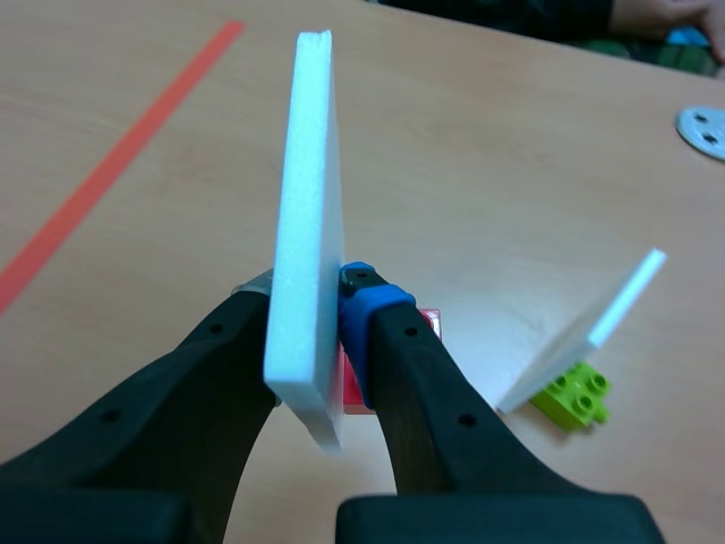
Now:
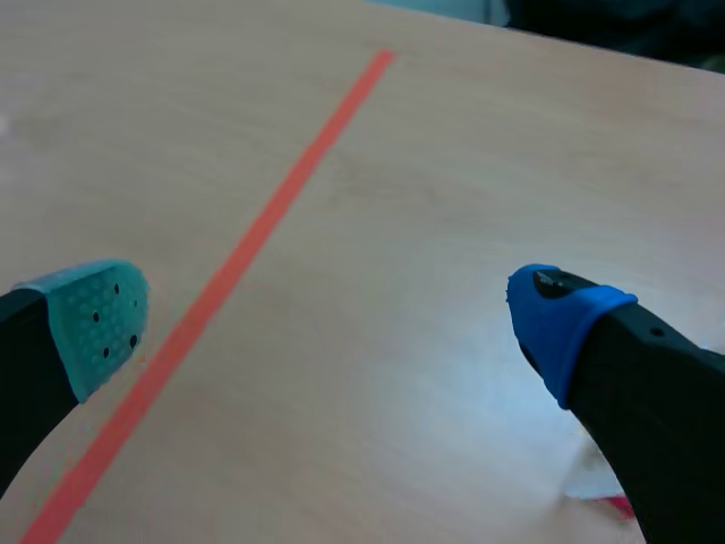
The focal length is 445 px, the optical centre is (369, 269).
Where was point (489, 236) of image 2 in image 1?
[347, 215]
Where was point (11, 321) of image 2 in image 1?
on the gripper
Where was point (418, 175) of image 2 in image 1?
[266, 152]
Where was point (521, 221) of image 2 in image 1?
[382, 197]
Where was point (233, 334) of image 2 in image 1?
[14, 360]
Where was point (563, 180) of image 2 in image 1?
[427, 152]
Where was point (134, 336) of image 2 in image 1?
on the gripper
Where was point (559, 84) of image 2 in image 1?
[421, 56]
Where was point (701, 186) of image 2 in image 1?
[565, 152]
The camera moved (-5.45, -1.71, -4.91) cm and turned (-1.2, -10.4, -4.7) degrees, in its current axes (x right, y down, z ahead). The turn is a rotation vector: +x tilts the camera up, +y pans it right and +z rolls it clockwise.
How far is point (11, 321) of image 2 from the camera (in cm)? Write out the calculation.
In image 1: it moves with the camera, so can't triangulate
Estimated depth ≈ 7.4 cm
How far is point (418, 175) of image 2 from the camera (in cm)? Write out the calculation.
In image 1: (266, 152)
Lens distortion: small
Without the rotation = (266, 152) rotated by (1.2, 10.4, 4.7) degrees = (358, 140)
Shift in x = 358 − 418 = -60 px
Pixels from centre = 358 − 369 = -11 px
Depth = (focal length × move right − pixels from centre × move ahead) / shift = (445 × (-5.45) − (-11) × (-4.91)) / (-60) = (-2425.25 − 54.01) / (-60) = -2479.26 / (-60) = 41.3 cm
